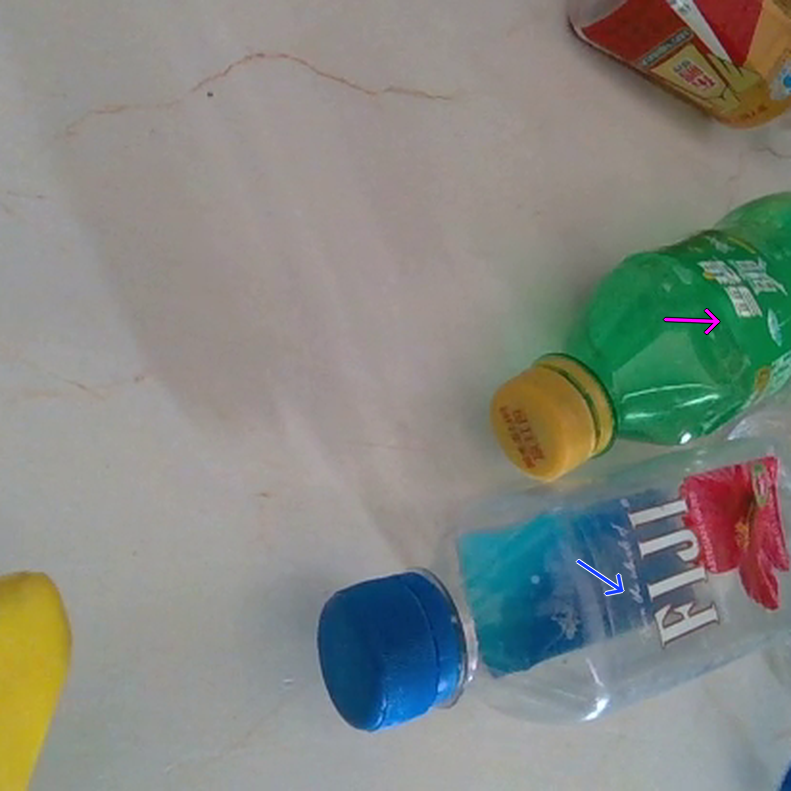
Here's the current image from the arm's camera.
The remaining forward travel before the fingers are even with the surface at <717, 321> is 13 centimeters.
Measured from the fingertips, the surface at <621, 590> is 10 centimeters away.
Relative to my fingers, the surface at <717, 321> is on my right.
